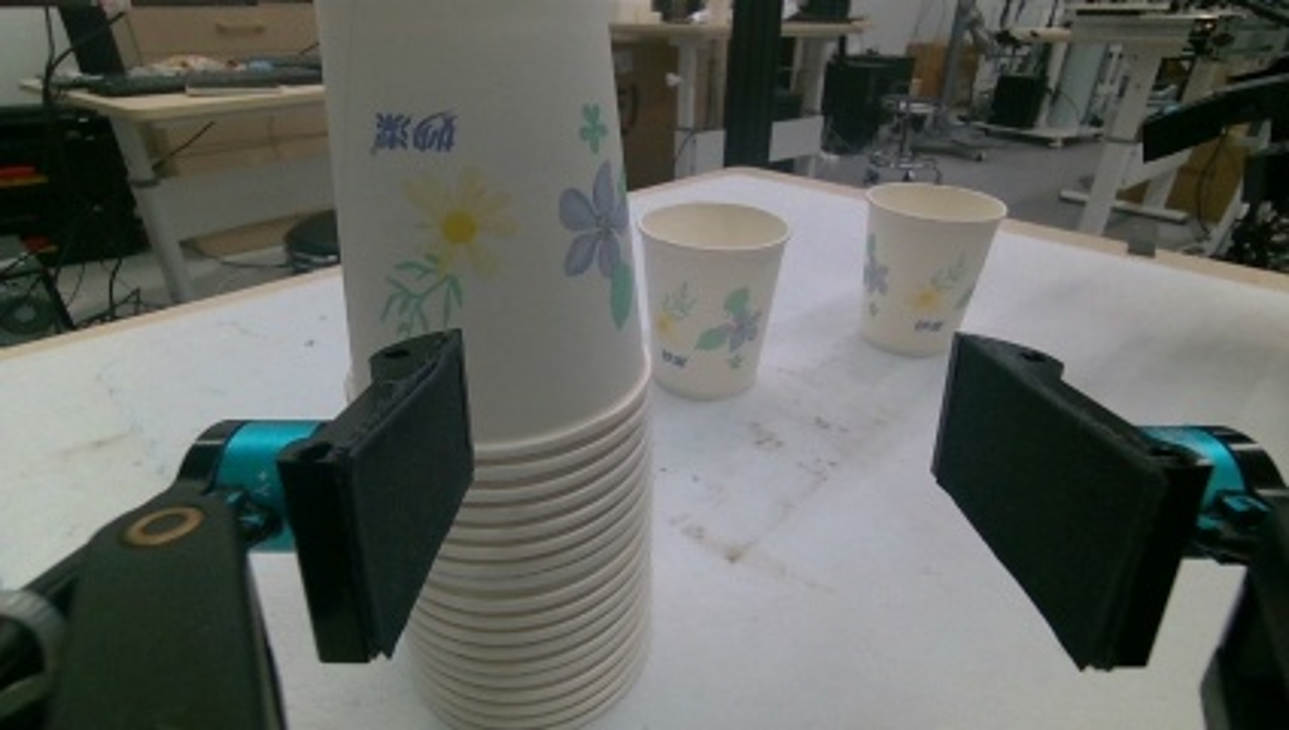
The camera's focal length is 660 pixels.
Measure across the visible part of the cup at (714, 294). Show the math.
Actual size ≈ 9.9 cm
Edge pixels: (714, 205), (714, 396)
Size in the image = 396 - 205 = 191 px
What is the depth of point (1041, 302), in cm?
43.5
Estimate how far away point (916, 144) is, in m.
3.998
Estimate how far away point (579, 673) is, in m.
0.171
